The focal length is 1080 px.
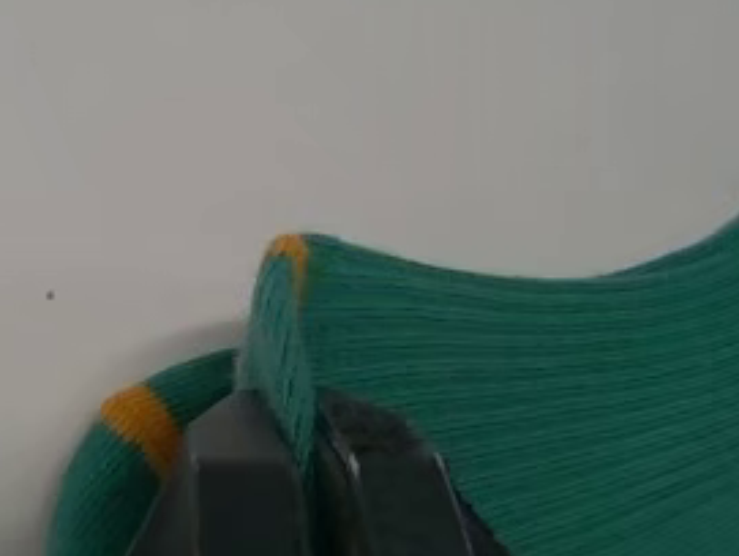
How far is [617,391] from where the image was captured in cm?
14.8

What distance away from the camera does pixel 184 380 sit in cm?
12.7

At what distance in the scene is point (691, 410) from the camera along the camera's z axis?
0.154 m

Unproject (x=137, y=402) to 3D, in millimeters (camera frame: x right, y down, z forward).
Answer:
(-27, 14, 122)

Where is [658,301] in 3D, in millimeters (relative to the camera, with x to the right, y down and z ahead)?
(40, 3, 162)

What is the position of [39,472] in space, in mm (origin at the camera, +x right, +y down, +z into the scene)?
(-37, 22, 117)

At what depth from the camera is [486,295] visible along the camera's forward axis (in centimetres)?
14.1

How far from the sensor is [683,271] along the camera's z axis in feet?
0.557

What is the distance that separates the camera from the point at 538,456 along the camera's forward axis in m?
0.136

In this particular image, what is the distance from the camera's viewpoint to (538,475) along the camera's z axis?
0.441 feet

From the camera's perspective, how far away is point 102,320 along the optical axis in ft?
0.432

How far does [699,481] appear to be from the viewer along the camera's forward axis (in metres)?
0.149

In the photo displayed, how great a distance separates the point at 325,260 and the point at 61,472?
0.129 ft

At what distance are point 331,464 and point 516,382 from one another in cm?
6.4
